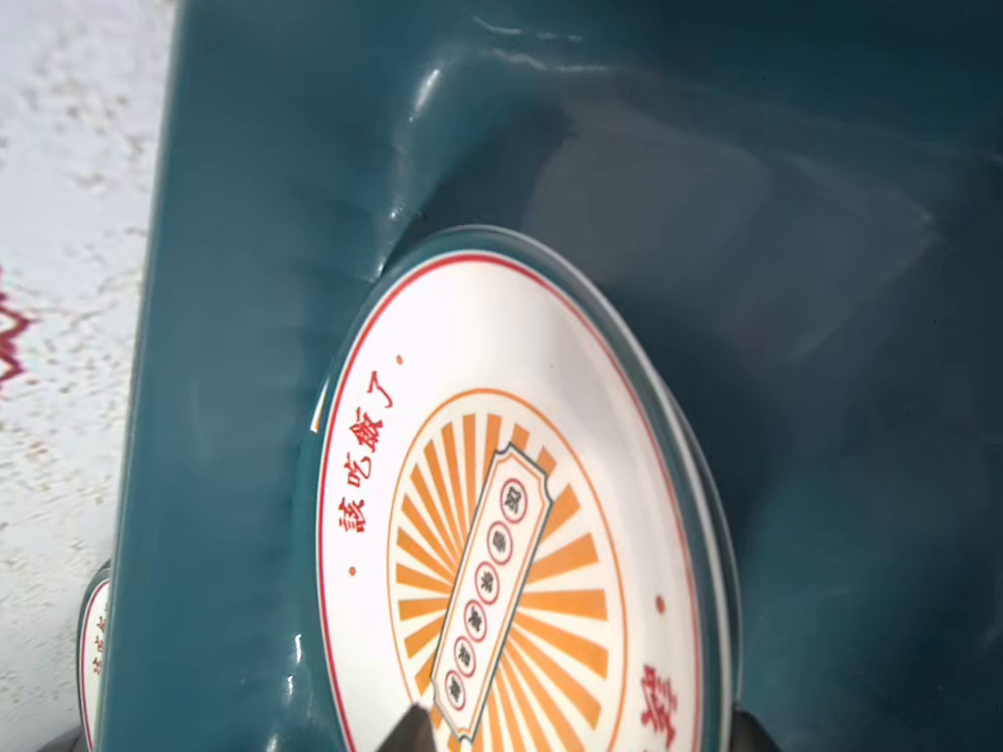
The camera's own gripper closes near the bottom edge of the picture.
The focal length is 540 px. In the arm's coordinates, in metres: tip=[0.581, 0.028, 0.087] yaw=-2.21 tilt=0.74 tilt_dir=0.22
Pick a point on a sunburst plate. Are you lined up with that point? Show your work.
Sunburst plate: at (507, 550)
Where the gripper would land if lowered straight down: (626, 698)
Gap right in the picture ≈ -0.043 m
Gap up in the picture ≈ 0.022 m
Picture right, in the arm's axes = (cos(yaw), sin(yaw)) = (cos(-2.21), sin(-2.21)) = (-0.597, -0.803)
Picture up, in the arm's axes = (-sin(yaw), cos(yaw)) = (0.803, -0.597)
Move = gap right · picture right + gap up · picture up = -0.043 · (-0.597, -0.803) + 0.022 · (0.803, -0.597) = (0.043, 0.021) m
New position = tip + move = (0.581, 0.028) + (0.043, 0.021) = (0.624, 0.049) m
Distance to move = √(0.043² + 0.021²) = 0.048 m
Lined up (within 0.02 m)? 0.048 ≥ 0.02, so no
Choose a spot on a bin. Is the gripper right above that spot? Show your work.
Bin: at (980, 385)
Where the gripper would land if lowered straight down: (626, 698)
Gap right in the picture ≈ 0.060 m
Gap up in the picture ≈ 0.060 m
Picture right, in the arm's axes = (cos(yaw), sin(yaw)) = (cos(-2.21), sin(-2.21)) = (-0.597, -0.803)
Picture up, in the arm's axes = (-sin(yaw), cos(yaw)) = (0.803, -0.597)
Move = gap right · picture right + gap up · picture up = 0.060 · (-0.597, -0.803) + 0.060 · (0.803, -0.597) = (0.012, -0.084) m
New position = tip + move = (0.581, 0.028) + (0.012, -0.084) = (0.593, -0.056) m
Distance to move = √(0.012² + (-0.084)²) = 0.085 m
Lined up (within 0.02 m)? 0.085 ≥ 0.02, so no
